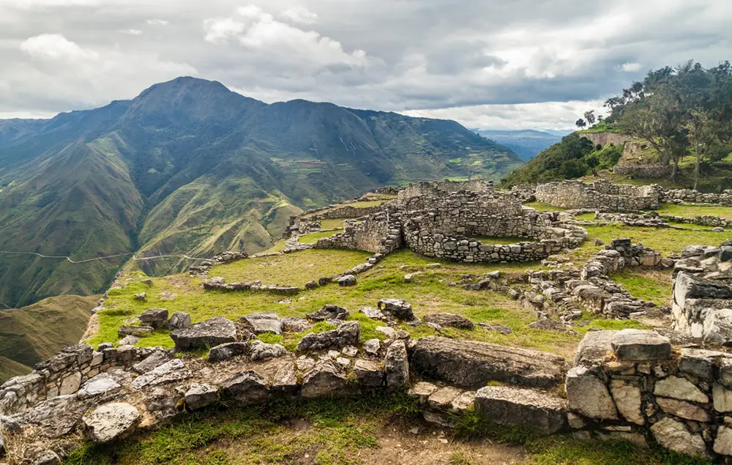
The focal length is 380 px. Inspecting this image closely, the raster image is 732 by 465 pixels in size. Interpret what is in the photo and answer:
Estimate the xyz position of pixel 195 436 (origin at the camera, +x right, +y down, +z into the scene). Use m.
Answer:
(-2.92, 3.51, 6.49)

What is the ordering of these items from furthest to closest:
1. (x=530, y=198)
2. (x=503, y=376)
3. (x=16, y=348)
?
(x=530, y=198) > (x=16, y=348) > (x=503, y=376)

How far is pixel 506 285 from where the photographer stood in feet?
50.4

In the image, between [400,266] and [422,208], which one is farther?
[422,208]

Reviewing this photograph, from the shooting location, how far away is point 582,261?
16.1 meters

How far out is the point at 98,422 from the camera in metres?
6.38

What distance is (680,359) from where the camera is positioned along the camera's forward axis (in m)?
5.49

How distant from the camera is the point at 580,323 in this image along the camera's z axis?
1121 centimetres

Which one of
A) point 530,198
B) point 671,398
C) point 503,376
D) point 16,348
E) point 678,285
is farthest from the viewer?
point 530,198

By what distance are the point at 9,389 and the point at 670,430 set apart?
13211 millimetres

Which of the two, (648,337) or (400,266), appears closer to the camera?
(648,337)

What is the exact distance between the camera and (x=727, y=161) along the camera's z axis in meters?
46.0

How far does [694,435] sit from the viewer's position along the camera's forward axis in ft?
17.4

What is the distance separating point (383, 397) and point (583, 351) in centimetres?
356

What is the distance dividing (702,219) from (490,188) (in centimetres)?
2479

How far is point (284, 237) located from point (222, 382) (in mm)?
37901

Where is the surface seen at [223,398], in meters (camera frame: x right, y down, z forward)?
(-2.70, 3.15, 7.18)

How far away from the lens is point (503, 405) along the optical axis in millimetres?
6219

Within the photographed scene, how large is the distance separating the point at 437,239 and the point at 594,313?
8839 mm

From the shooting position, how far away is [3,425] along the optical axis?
6.43 metres

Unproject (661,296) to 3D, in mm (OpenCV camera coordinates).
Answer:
(9798, 2137, 12547)

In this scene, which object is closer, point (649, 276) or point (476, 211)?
point (649, 276)

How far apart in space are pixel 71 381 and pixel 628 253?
1956 centimetres
